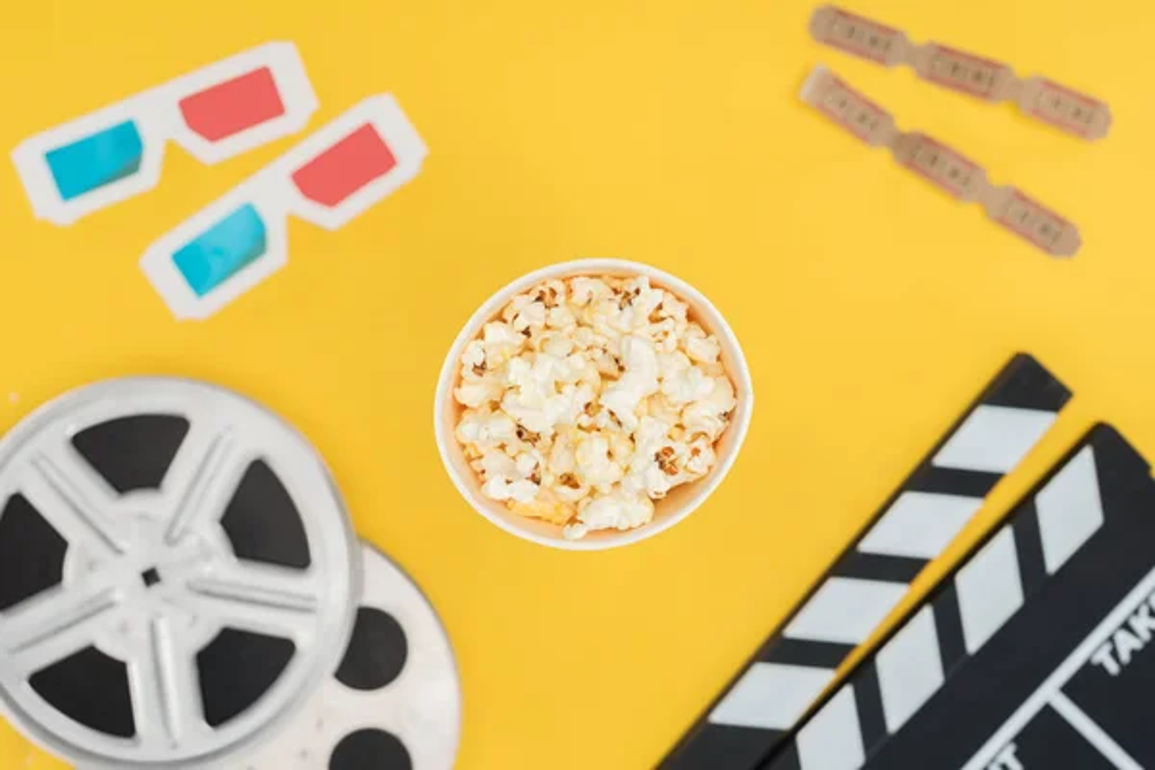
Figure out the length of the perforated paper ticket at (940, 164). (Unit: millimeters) 142
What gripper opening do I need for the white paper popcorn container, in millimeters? 117
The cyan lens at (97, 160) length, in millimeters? 43
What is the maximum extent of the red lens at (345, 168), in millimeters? 44
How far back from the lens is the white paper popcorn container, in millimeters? 530
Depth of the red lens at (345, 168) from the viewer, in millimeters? 563
